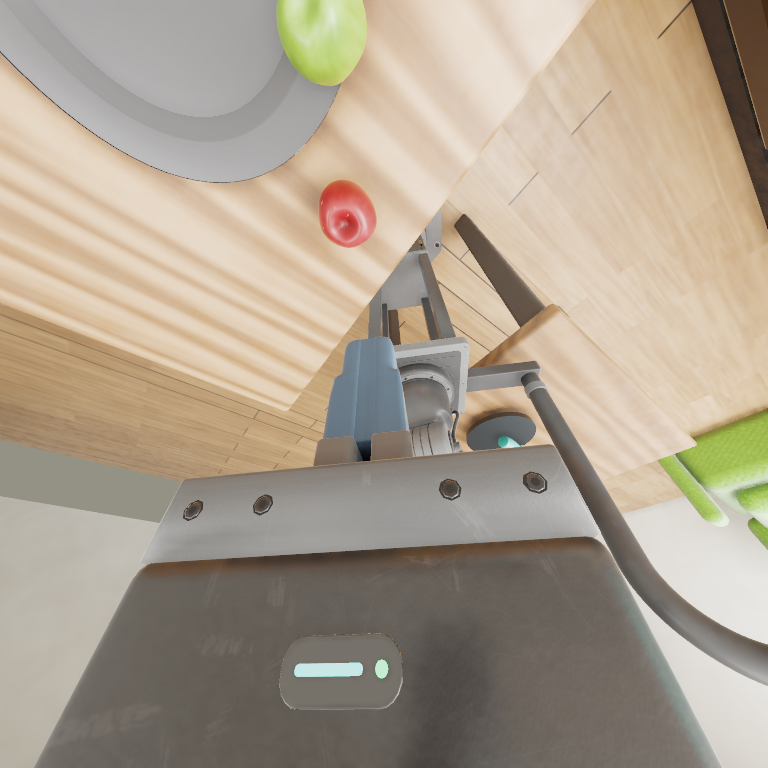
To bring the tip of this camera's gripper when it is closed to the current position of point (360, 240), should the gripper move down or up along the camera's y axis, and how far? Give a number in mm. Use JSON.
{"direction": "up", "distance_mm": 141}

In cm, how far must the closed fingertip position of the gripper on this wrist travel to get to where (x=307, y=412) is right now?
195.0

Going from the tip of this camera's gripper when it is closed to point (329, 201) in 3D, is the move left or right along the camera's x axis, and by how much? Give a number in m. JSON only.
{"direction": "left", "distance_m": 0.048}

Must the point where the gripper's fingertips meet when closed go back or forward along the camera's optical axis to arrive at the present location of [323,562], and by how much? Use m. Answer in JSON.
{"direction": "back", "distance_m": 0.078}

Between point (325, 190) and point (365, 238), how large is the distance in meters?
0.056

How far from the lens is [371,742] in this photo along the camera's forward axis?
0.037 metres

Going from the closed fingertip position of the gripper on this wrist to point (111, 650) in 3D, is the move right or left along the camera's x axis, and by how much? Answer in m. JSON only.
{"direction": "left", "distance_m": 0.044}

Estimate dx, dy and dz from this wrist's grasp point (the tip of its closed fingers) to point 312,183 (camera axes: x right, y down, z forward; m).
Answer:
(-0.074, -0.212, 0.170)

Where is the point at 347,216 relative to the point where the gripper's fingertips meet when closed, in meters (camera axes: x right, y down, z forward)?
(-0.032, -0.159, 0.141)

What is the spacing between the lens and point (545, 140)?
3.158 feet

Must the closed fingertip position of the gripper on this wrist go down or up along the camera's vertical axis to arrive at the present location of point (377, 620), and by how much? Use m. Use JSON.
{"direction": "down", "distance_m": 0.046}

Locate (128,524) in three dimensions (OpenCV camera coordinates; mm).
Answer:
(-3079, 1693, 3319)

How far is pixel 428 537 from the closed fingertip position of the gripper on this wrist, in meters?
0.086

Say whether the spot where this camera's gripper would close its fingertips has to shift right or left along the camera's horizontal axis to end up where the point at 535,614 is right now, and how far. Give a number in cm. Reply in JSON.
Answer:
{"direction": "right", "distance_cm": 2.8}

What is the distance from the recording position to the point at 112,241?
33.9cm

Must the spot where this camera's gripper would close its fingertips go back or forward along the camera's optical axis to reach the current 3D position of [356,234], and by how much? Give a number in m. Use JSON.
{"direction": "forward", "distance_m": 0.148}

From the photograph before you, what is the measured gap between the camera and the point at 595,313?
1451 millimetres

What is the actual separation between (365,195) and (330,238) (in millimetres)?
53

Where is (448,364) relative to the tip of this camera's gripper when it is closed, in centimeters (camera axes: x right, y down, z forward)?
(11.7, -2.7, 35.1)

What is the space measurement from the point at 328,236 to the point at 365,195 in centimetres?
5.3
